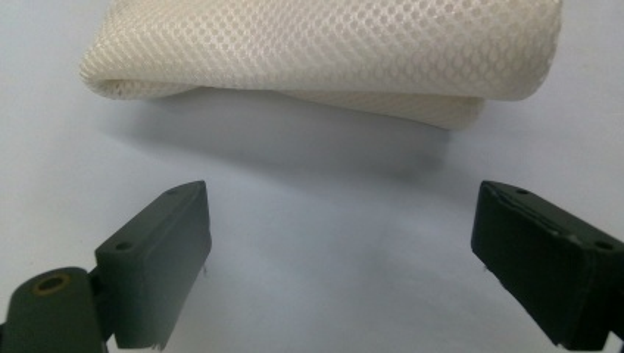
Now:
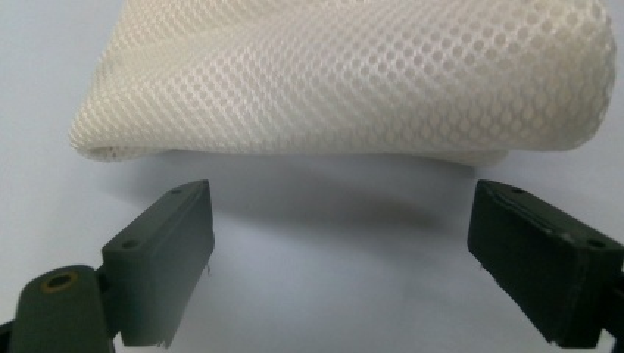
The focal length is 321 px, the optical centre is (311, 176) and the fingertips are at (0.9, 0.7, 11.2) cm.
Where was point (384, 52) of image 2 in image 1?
out of view
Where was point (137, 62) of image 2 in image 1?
[152, 2]
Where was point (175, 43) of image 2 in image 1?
out of view
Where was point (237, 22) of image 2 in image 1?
out of view
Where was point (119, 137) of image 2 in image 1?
[131, 67]
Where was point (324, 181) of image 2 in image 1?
[314, 135]
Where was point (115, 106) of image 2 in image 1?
[130, 38]
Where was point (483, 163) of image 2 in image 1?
[457, 127]
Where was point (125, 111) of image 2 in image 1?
[141, 40]
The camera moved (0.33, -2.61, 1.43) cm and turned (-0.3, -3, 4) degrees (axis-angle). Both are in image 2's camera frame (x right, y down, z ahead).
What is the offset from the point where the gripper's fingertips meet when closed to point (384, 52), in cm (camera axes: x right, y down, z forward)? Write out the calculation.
In image 1: out of view, so can't triangulate
Depth by eye ≈ 9.4 cm
Right of the camera = (x − centre x) × depth ÷ focal length = (384 − 311) × 9.4 ÷ 321 = 2.1 cm
Down from the camera = (y − centre y) × depth ÷ focal length = (52 − 176) × 9.4 ÷ 321 = -3.6 cm
From the fingertips = (right, down, depth) − fingertips = (2.1, -3.6, 9.4) − (0.9, 0.7, 11.2) = (1.2, -4.3, -1.8) cm
Is that point where the fingertips would close? no
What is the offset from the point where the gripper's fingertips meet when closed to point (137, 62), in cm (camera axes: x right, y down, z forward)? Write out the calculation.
In image 1: (152, 2)
Lens distortion: small
Corrected for the turn = (152, 2) rotated by (0.3, 3, -4) degrees = (161, 15)
Shift in y = 15 − 62 = -47 px
Pixels from centre = 15 − 176 = -161 px
Depth = (focal length × move down − pixels from centre × move ahead) ÷ shift = (321 × (-2.61) − (-161) × 1.43) ÷ (-47) = (-837.81 − (-230.23)) ÷ (-47) = -607.58 ÷ (-47) = 12.9 cm
Right of the camera = (x − centre x) × depth ÷ focal length = (137 − 311) × 12.9 ÷ 321 = -7.0 cm
Down from the camera = (y − centre y) × depth ÷ focal length = (62 − 176) × 12.9 ÷ 321 = -4.6 cm
From the fingertips = (right, down, depth) − fingertips = (-7.0, -4.6, 12.9) − (0.9, 0.7, 11.2) = (-7.9, -5.3, 1.7) cm
Is that point where the fingertips would close? no
